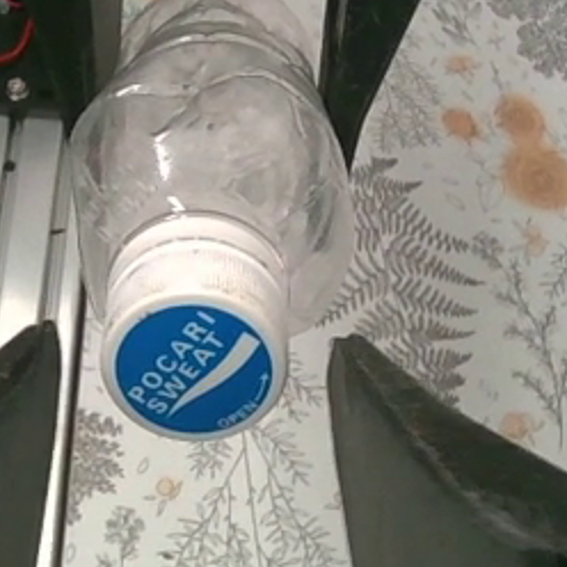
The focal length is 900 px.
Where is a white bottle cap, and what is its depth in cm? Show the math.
Position in the image: (195, 344)
Edges: (195, 216), (195, 437)
Apparent size = 437 − 216 = 221 px
Actual size ≈ 3.6 cm
Distance = focal length × actual size ÷ apparent size = 900 × 3.6 ÷ 221 = 14.7 cm
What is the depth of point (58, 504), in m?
0.413
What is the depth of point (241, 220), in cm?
15.3
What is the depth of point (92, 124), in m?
0.188
